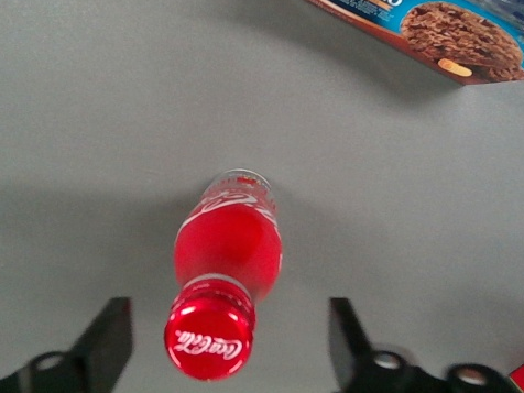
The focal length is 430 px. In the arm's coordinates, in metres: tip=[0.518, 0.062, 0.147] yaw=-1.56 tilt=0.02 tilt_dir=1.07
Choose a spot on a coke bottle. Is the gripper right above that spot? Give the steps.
Coke bottle: at (226, 252)
Spot straight below the gripper: (225, 312)
Error right in the image ≈ 0.000 m
Error up in the image ≈ 0.019 m
Image right, in the arm's axes = (cos(yaw), sin(yaw)) = (cos(-1.56), sin(-1.56)) = (0.011, -1.000)
Image up, in the arm's axes = (-sin(yaw), cos(yaw)) = (1.000, 0.011)
Move = error right · image right + error up · image up = 0.000 · (0.011, -1.000) + 0.019 · (1.000, 0.011) = (0.019, 0.000) m
Goal = tip + move = (0.518, 0.062) + (0.019, 0.000) = (0.537, 0.062) m
Distance to move = √(0.019² + 0.000²) = 0.019 m
Lined up (within 0.02 m)? 0.019 < 0.02, so yes
